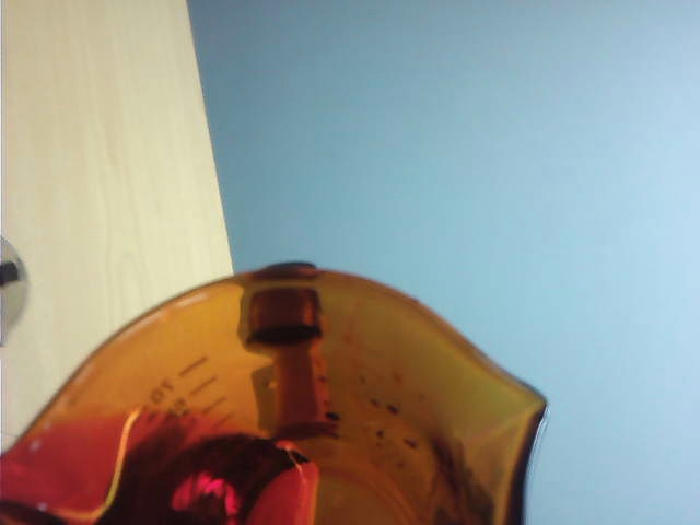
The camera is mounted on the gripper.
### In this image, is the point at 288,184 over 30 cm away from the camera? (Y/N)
Y

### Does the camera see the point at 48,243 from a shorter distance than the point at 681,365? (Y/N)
Y

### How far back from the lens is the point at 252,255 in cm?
65.1 cm

